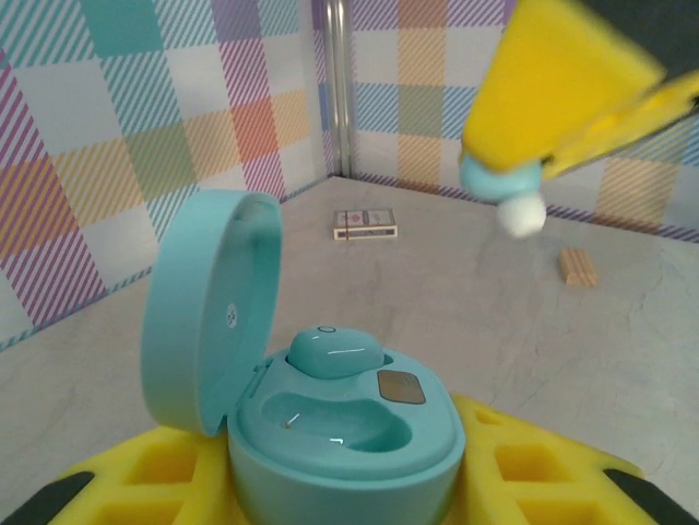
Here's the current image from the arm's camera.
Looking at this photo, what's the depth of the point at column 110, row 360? about 421 millimeters
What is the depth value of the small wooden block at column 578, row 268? about 484 millimeters
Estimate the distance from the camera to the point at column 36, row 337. about 462 millimeters
